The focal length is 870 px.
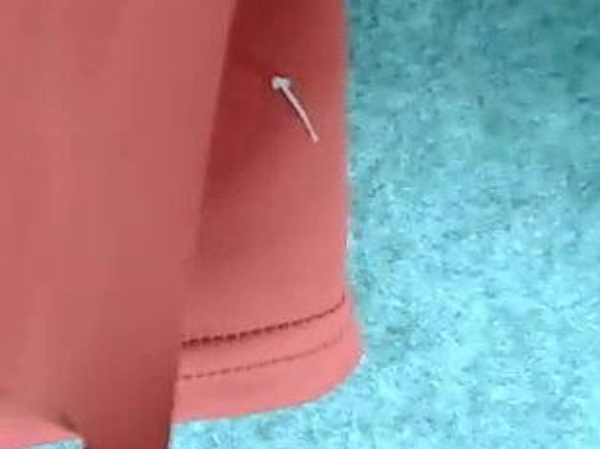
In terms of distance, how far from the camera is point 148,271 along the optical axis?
0.137 m

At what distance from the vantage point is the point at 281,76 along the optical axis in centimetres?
14.9

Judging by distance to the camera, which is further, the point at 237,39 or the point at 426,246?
the point at 426,246

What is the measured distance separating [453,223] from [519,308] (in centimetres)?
2.5

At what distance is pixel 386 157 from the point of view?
0.583 feet

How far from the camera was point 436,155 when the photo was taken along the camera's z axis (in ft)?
0.591

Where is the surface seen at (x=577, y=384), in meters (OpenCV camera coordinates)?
(0.061, 0.035, 0.200)

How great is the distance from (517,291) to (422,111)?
45 mm

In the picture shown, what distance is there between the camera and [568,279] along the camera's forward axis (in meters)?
0.193

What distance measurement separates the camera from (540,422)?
20.1cm

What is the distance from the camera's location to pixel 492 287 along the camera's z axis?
0.624ft

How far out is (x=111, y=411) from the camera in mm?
134

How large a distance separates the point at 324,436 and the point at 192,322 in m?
0.051

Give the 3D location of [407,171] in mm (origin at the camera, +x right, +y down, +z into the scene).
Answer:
(21, -10, 179)

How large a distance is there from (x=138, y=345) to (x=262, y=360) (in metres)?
0.037

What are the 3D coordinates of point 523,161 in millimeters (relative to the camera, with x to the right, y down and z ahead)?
(44, -12, 184)

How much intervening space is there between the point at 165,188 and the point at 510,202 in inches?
3.10

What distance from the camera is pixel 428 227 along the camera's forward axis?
18.4cm

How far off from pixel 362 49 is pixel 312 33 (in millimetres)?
24

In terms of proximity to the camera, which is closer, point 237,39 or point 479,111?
point 237,39
